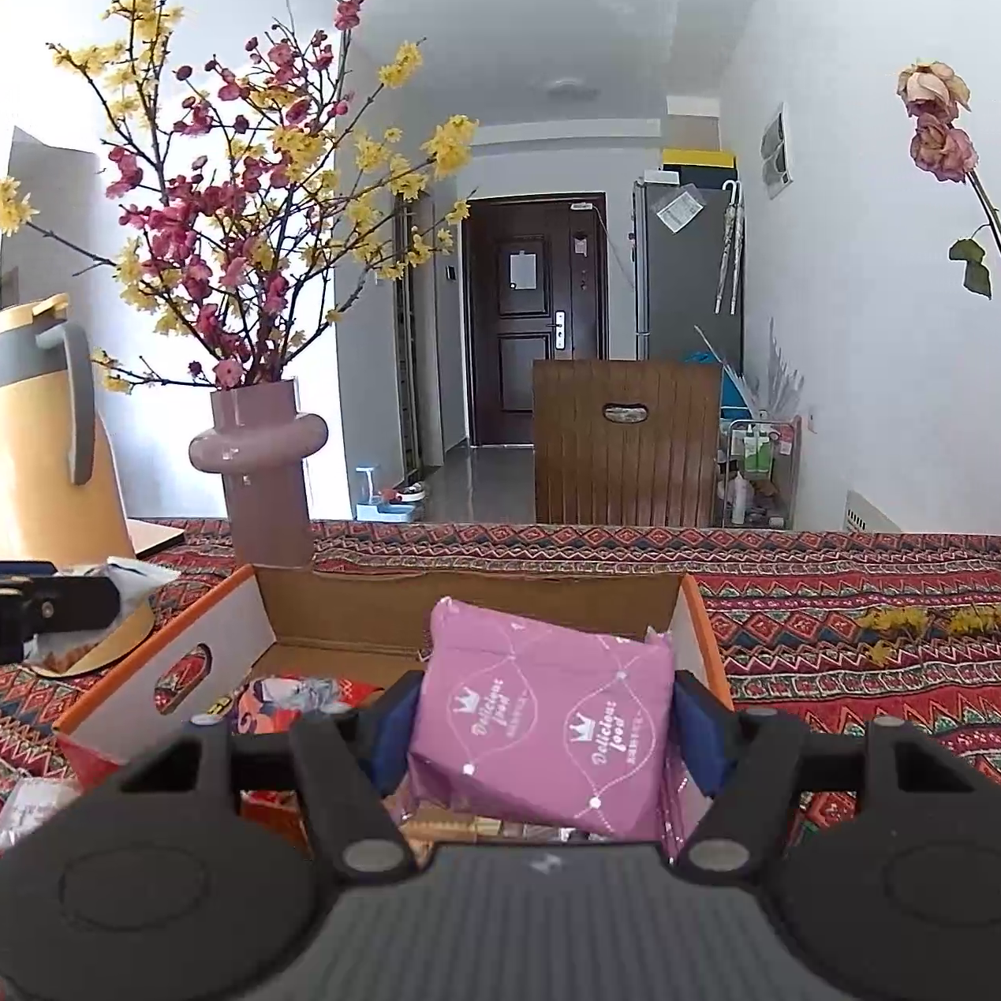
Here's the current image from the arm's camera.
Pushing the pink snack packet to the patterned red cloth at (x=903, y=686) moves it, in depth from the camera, farther
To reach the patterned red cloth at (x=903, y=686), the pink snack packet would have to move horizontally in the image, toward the right.
